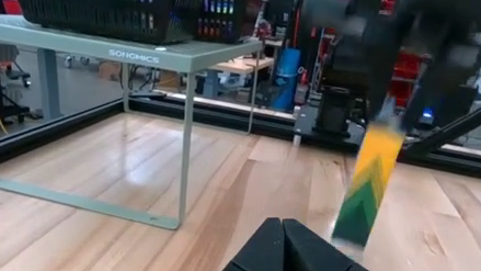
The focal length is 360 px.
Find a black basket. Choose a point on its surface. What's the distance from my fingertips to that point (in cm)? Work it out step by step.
Where the fingertips would meet: pixel (283, 237), depth ≈ 11.0 cm
Black basket: pixel (139, 8), depth ≈ 28.6 cm
Forward = object depth − fingertip depth = 28.6 − 11.0 = 17.6 cm
Right of the fingertips ≈ -10.0 cm
Down from the fingertips ≈ -15.4 cm
Total distance = √(forward² + right² + down²) = √(17.6² + (-10.0)² + (-15.4)²) = 25.4 cm
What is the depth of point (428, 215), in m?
0.421
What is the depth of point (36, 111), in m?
2.763
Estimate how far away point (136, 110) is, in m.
0.638
